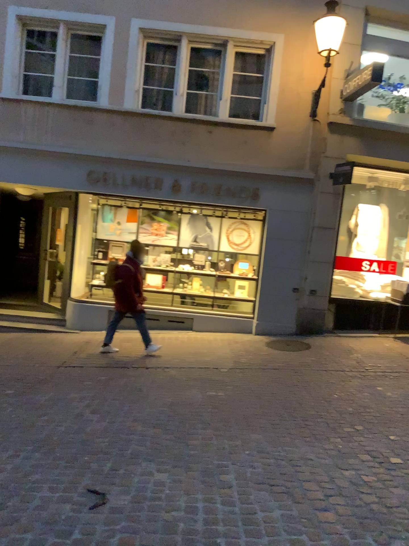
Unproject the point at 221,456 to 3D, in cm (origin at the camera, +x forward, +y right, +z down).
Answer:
(323, 13, 135)

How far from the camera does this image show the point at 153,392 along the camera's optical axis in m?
4.79

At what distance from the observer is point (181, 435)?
363 centimetres

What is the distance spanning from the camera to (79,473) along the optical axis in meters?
2.91

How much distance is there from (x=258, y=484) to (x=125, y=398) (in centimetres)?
202

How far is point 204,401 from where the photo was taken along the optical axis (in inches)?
179

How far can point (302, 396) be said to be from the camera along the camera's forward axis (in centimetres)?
472

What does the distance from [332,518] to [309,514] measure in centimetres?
13

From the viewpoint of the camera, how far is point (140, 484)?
2.79m

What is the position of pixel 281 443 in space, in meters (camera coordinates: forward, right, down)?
(3.50, 0.60, 1.36)

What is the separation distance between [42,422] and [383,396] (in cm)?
339

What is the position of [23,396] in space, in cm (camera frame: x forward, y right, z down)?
(453, -180, 130)

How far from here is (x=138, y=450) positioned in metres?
3.30

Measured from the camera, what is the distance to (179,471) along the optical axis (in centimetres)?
297

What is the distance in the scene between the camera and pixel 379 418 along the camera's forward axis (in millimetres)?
4125
